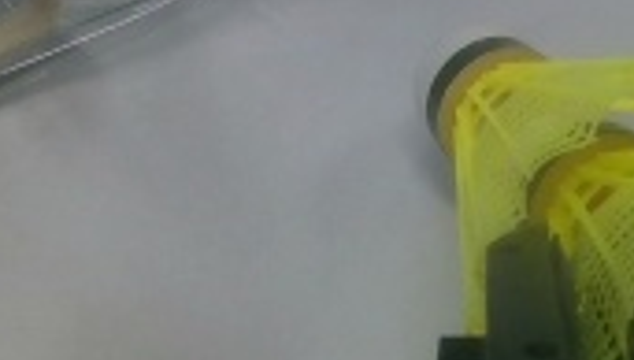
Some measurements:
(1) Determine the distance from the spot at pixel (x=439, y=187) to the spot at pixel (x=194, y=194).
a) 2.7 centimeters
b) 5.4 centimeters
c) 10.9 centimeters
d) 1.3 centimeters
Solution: b) 5.4 centimeters
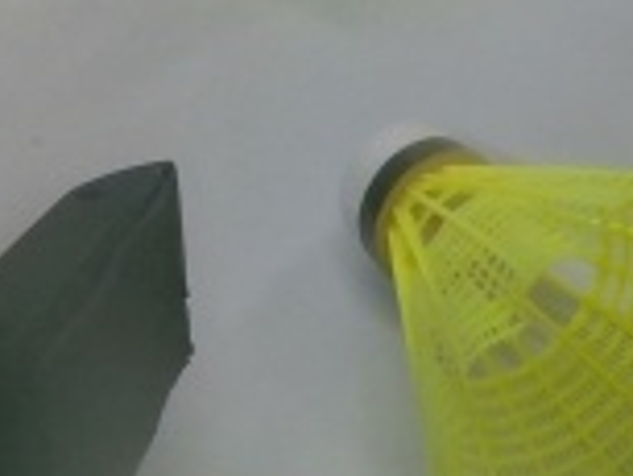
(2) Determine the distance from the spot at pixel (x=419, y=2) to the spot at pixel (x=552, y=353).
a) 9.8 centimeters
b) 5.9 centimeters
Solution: a) 9.8 centimeters
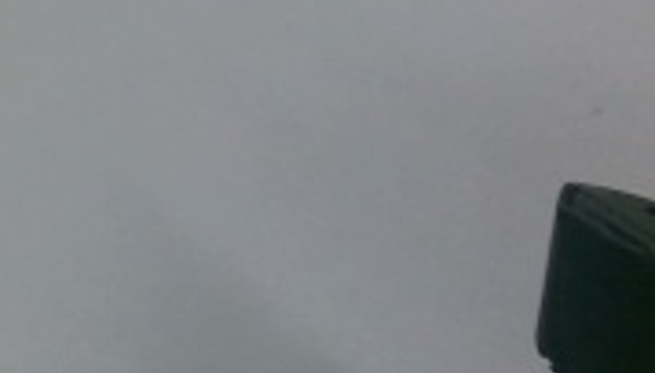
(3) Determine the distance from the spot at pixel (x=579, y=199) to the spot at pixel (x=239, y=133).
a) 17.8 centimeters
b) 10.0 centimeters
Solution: b) 10.0 centimeters
